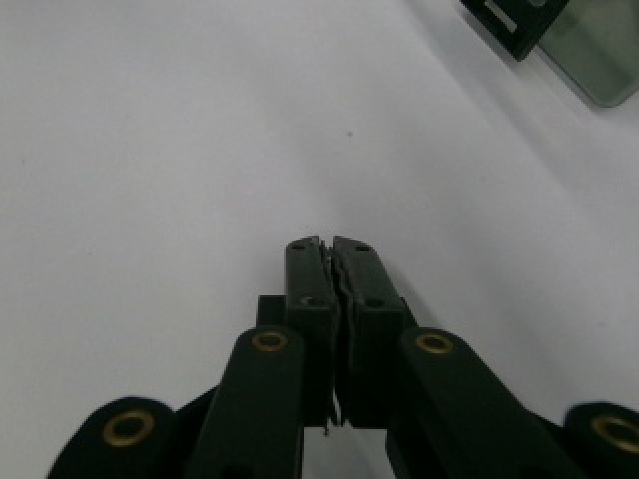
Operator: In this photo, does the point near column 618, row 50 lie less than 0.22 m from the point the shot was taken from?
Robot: Yes.
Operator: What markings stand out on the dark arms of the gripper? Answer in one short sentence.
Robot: They have round, brass-coloured rings on them.
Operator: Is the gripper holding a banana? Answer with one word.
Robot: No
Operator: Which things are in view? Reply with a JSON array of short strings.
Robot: ["black two-fingered gripper", "pale surface", "black object with a slot", "grey-green object with a rounded corner"]
